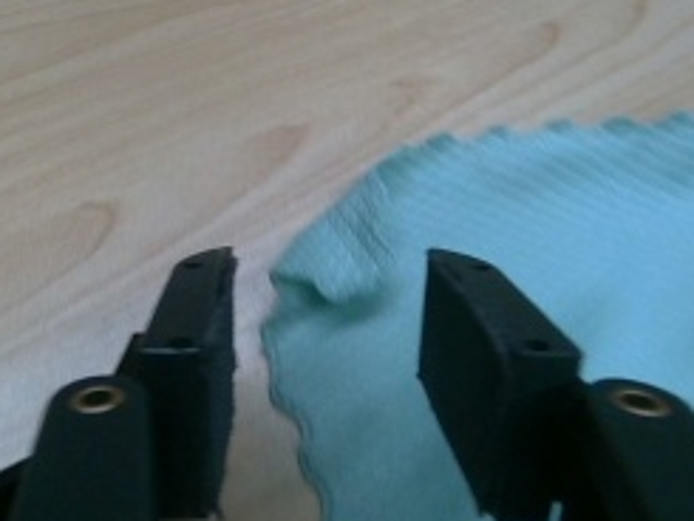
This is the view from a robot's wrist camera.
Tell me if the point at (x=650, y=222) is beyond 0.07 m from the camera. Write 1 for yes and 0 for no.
1
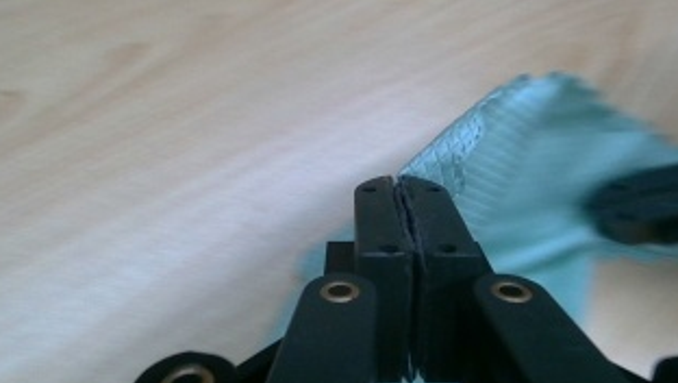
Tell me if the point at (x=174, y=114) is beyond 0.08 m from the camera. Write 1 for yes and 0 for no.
1
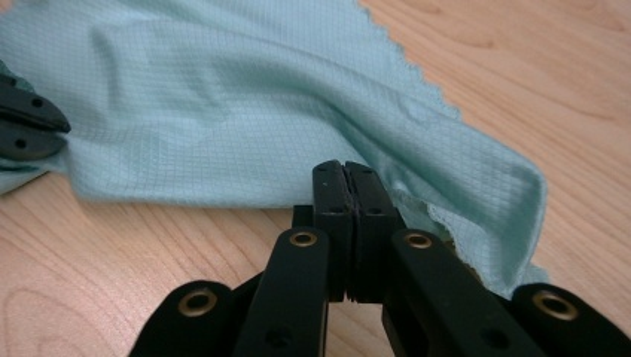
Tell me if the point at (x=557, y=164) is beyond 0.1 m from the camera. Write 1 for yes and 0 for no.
1
